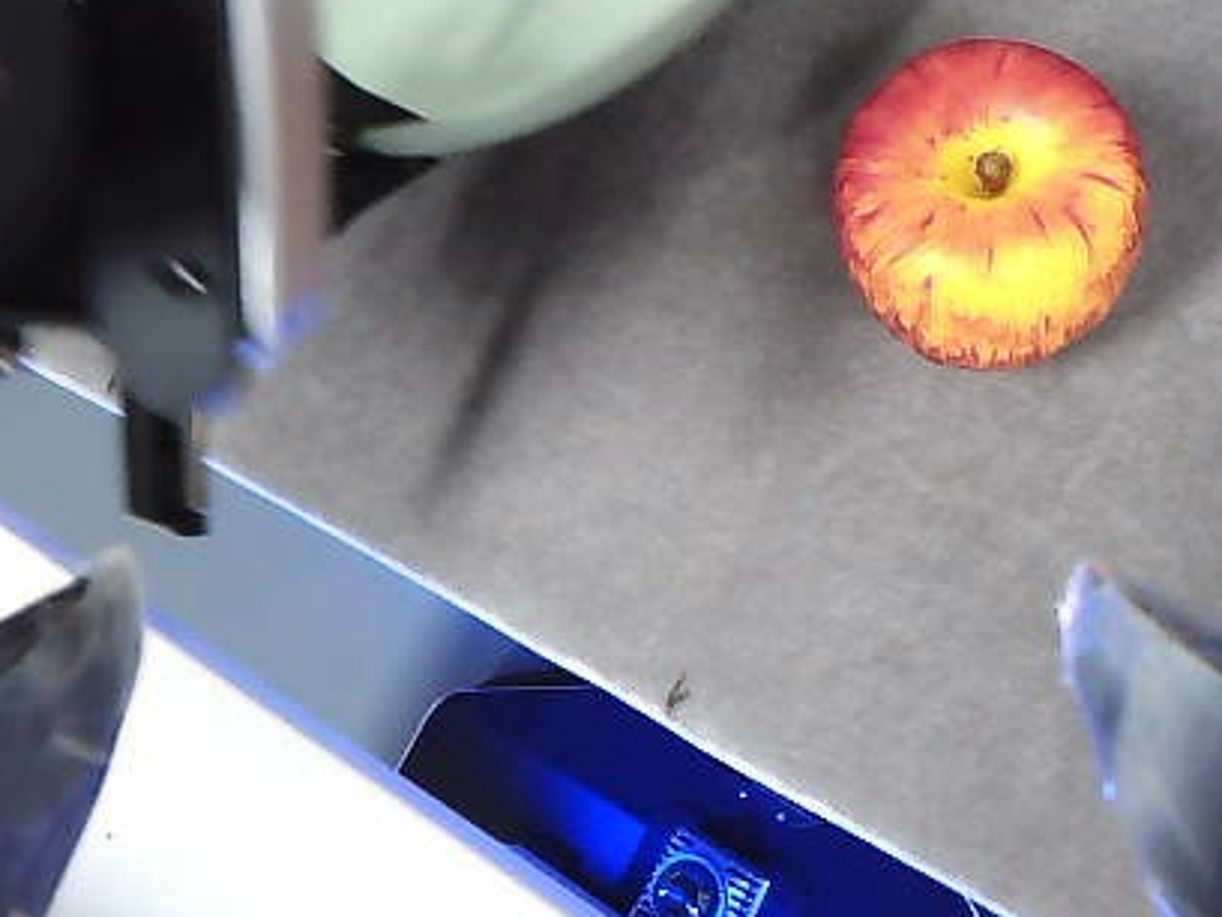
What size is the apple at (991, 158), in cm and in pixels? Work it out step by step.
Physical size ≈ 7.3 cm
Opposite edges: (991, 40), (991, 367)
Apparent size = 367 - 40 = 327 px
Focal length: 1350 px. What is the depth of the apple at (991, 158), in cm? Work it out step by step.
Depth = focal length · physical size / apparent size = 1350 · 7.3 / 327 = 30.1 cm
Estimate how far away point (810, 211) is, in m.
0.37
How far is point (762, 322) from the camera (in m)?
0.37
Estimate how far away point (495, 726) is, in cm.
102.0
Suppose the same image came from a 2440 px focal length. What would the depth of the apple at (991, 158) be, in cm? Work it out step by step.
Depth = focal length · physical size / apparent size = 2440 · 7.3 / 327 = 54.5 cm
